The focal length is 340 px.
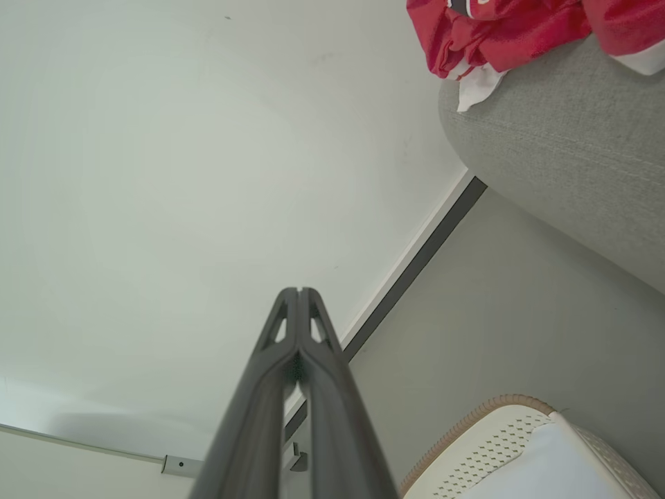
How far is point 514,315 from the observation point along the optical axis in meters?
0.593

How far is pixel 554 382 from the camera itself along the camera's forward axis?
49.4 centimetres

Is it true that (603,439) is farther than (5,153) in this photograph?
No

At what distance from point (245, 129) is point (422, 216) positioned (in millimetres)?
416

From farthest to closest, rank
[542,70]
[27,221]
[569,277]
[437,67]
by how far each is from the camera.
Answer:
[27,221]
[569,277]
[437,67]
[542,70]

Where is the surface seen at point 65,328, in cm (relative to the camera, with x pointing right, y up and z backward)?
(-65.6, -19.2, -75.9)

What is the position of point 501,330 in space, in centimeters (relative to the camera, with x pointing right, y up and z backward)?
(29.2, -14.1, -60.2)

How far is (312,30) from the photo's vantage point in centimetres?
57.6

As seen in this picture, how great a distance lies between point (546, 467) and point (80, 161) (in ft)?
2.839

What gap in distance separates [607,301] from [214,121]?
675 mm

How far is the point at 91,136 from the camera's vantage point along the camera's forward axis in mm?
583

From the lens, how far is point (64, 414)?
0.893 m

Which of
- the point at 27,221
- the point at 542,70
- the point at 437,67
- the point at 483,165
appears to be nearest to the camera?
the point at 542,70

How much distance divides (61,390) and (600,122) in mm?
1214

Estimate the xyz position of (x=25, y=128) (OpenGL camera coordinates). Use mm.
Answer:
(-540, 216, -555)

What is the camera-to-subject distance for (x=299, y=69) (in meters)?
0.600

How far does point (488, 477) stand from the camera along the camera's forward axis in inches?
17.58

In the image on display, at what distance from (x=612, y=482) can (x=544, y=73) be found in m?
0.323

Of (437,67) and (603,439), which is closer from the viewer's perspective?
(437,67)

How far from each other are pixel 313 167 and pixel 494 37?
448mm

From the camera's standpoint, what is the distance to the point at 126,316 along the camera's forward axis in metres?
0.772

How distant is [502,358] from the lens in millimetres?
577

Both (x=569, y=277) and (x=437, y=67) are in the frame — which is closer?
(x=437, y=67)
